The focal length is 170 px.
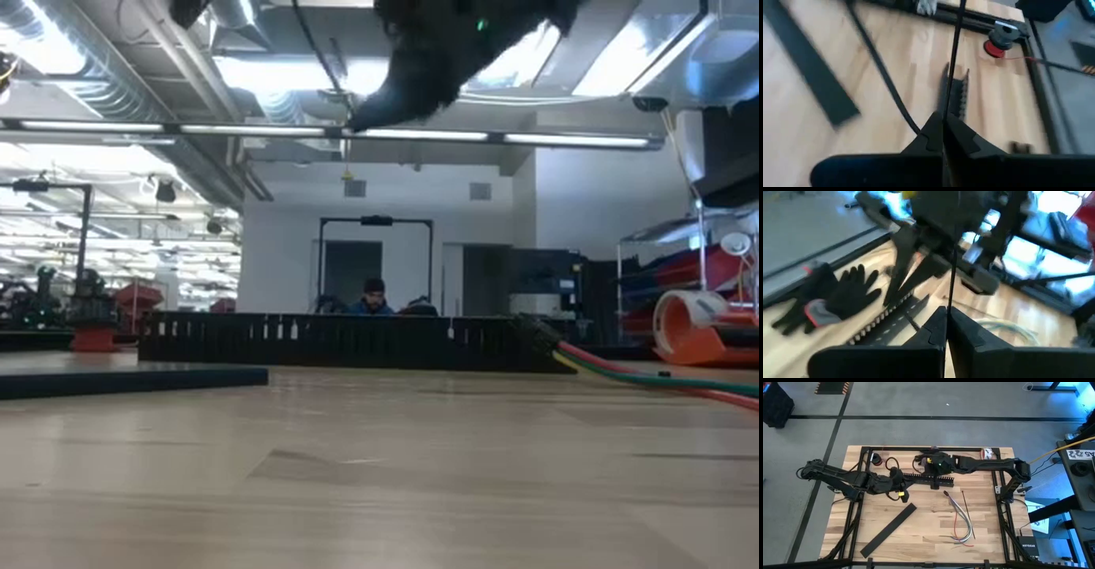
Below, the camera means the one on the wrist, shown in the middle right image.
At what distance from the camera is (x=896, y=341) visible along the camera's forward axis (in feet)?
1.297

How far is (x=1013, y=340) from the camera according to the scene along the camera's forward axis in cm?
46.5

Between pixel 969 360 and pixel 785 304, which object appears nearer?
pixel 969 360

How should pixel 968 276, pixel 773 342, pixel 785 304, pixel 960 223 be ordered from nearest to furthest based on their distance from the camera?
pixel 960 223 → pixel 968 276 → pixel 773 342 → pixel 785 304

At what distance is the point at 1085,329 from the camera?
0.582 metres

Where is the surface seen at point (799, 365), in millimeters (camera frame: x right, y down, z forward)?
(-254, 154, 321)

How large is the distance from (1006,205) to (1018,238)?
53.2 cm

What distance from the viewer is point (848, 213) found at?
271.6 centimetres

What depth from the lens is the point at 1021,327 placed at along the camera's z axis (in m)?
0.506

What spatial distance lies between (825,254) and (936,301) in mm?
1880

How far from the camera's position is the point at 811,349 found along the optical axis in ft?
1.133

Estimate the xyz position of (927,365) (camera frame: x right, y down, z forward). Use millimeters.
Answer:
(-1, 17, 36)

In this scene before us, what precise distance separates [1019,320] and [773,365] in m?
0.620

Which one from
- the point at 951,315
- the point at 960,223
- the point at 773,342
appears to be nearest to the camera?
the point at 951,315

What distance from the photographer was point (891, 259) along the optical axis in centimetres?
60.7

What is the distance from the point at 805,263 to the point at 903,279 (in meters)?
2.008

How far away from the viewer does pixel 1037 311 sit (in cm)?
58.8

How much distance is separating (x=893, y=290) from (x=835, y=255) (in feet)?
6.713

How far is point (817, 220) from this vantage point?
2.350m

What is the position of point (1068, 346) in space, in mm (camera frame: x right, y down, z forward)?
(420, 183, 506)

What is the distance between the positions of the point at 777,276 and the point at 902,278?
6.351 feet

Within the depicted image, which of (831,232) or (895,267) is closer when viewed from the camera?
(895,267)

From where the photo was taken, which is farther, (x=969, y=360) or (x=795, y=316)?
(x=795, y=316)
